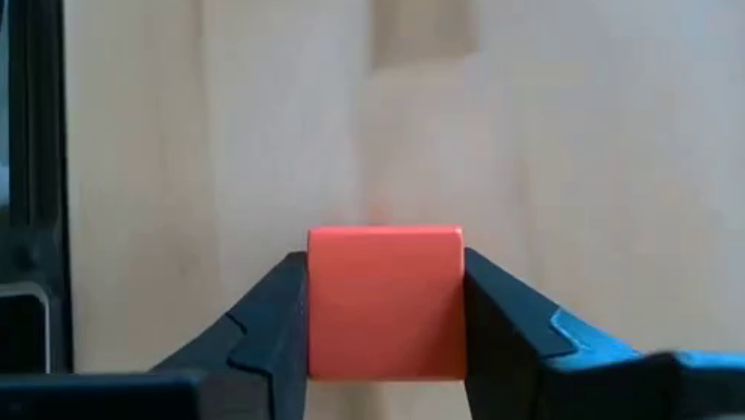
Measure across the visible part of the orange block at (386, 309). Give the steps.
Real span ~ 2.8 cm
Opposite edges: (386, 227), (386, 378)
Apparent span = 378 - 227 = 151 px
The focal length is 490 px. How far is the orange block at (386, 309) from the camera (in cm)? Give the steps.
Distance from the camera = focal length * real span / apparent span = 490 * 2.8 / 151 = 9.1 cm
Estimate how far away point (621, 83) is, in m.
0.125
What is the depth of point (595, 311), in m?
0.120
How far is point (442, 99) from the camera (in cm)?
13.4
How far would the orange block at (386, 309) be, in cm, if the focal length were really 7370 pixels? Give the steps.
Distance from the camera = focal length * real span / apparent span = 7370 * 2.8 / 151 = 136.7 cm
